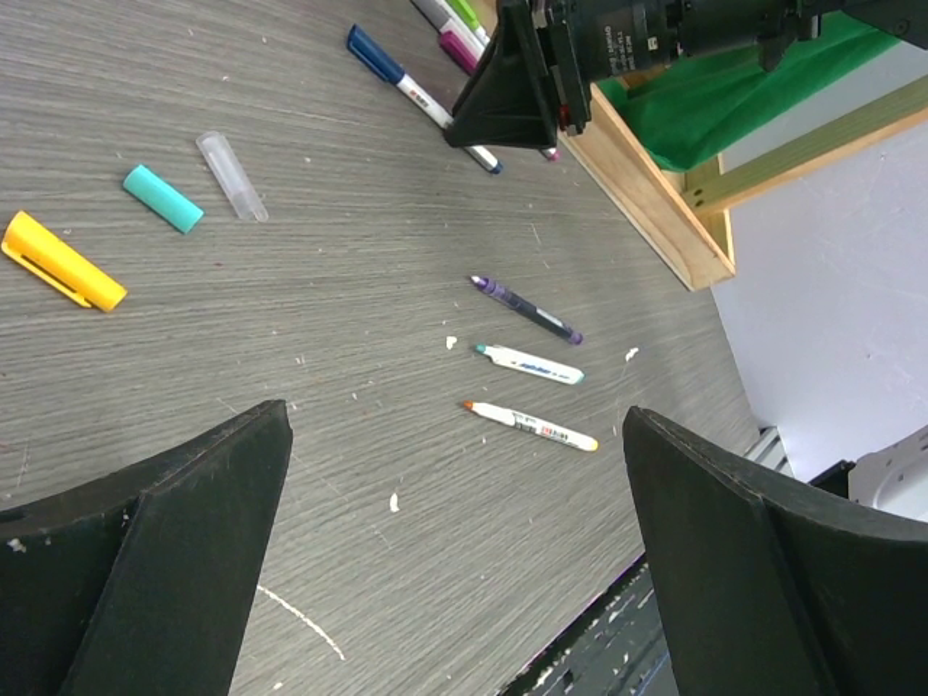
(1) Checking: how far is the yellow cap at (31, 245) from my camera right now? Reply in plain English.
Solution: The z-distance from the camera to the yellow cap at (31, 245) is 19.4 cm.
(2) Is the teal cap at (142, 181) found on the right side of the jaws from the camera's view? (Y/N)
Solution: N.
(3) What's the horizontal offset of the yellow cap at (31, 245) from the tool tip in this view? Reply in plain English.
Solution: The sideways correction needed to align the end effector with the yellow cap at (31, 245) is 14.8 cm to the left.
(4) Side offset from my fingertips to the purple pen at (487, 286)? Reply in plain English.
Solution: The left-right offset of the purple pen at (487, 286) with respect to the end effector is 1.7 cm to the right.
